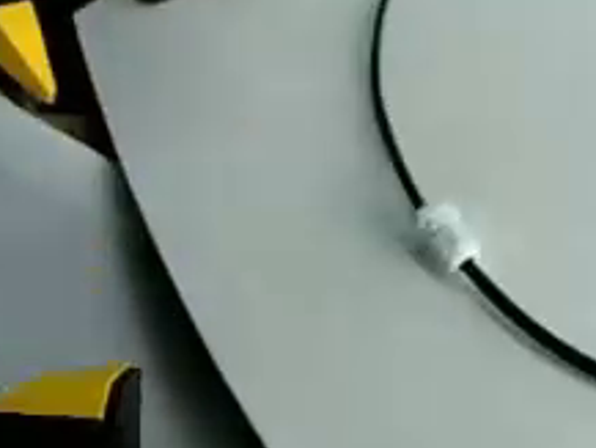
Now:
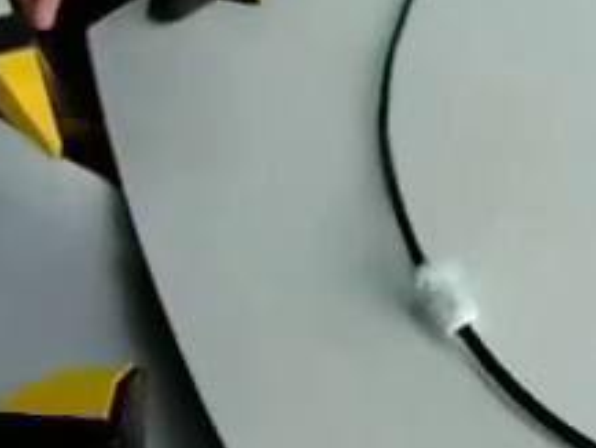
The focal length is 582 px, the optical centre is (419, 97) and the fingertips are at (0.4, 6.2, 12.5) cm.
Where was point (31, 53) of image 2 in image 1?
[29, 9]
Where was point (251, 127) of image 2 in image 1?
[245, 94]
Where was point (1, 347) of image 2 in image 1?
[5, 324]
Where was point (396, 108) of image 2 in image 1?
[387, 68]
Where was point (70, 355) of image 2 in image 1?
[68, 339]
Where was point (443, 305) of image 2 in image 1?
[444, 242]
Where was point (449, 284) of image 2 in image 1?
[449, 223]
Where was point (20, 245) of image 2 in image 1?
[19, 222]
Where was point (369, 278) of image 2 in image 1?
[370, 225]
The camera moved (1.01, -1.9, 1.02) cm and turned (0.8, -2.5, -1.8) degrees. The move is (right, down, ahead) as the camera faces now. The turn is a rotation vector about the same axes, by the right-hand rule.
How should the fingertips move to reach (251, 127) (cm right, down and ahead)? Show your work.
Match in image 1: (245, 94)
Lens distortion: small
Without the rotation = (245, 94) rotated by (-0.8, 2.5, 1.8) degrees = (272, 97)
Disparity in y = 97 - 127 = -30 px
Pixels from centre = 97 - 97 = 0 px
Depth = (focal length · move down - pixels from centre · move ahead) / disparity = (582 · (-1.9) - 0 · 1.02) / (-30) = (-1105.8 - 0) / (-30) = -1105.8 / (-30) = 36.9 cm
Right of the camera ≈ -11.0 cm
Down from the camera ≈ 2.0 cm
Offset = (right, down, depth) - fingertips = (-11.0, 2.0, 36.9) - (0.4, 6.2, 12.5) = (-11.4, -4.2, 24.4) cm
If I closed now, would that point be between the fingertips? no
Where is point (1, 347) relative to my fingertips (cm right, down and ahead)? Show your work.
Match in image 1: (5, 324)
Lens distortion: too large to triangulate
Depth by eye ≈ 19.9 cm
Right of the camera ≈ -19.4 cm
Down from the camera ≈ 11.6 cm
Offset = (right, down, depth) - fingertips = (-19.4, 11.6, 19.9) - (0.4, 6.2, 12.5) = (-19.8, 5.4, 7.4) cm
If I closed now, would that point be between the fingertips? no
